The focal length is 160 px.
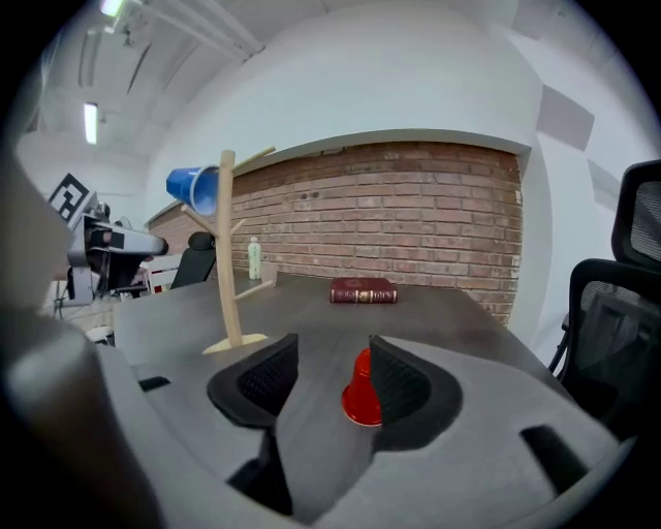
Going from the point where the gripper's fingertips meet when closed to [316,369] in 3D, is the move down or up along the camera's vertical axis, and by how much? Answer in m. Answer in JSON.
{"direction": "down", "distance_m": 0.128}

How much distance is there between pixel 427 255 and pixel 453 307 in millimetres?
278

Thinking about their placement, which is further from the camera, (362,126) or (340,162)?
(340,162)

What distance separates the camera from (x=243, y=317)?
14.78 inches

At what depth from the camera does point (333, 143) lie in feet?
2.085

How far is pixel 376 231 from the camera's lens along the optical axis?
0.709 m

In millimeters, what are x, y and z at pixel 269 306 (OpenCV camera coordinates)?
(-201, 147, 461)

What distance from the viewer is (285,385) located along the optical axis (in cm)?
7.6

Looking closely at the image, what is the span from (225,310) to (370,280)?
510 mm

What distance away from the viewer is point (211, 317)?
352mm

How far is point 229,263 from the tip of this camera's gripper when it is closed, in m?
0.169

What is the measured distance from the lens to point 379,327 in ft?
1.164

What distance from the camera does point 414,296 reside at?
546 millimetres

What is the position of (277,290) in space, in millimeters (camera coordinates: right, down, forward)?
(-226, 126, 608)

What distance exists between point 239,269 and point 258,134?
92.2cm

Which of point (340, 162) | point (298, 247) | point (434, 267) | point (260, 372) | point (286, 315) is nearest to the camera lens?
point (260, 372)

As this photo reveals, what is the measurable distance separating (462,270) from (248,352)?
2.682 ft

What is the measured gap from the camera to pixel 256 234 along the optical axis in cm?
96.8

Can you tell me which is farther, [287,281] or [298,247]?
[298,247]

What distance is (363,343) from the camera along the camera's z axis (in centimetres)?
29.4

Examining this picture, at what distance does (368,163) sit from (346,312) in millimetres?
683

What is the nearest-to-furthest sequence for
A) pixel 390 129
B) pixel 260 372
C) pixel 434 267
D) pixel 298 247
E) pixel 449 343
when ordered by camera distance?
pixel 260 372, pixel 449 343, pixel 390 129, pixel 434 267, pixel 298 247

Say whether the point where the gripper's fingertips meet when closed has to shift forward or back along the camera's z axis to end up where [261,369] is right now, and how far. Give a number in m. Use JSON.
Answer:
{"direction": "back", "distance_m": 0.048}

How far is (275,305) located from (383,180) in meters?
0.700

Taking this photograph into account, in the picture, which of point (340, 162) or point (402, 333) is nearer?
point (402, 333)

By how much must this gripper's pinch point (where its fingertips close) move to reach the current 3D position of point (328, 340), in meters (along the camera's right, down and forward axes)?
(-0.001, 0.117, 0.199)

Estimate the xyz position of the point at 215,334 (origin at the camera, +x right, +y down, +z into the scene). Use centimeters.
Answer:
(-26.7, 17.0, 28.5)
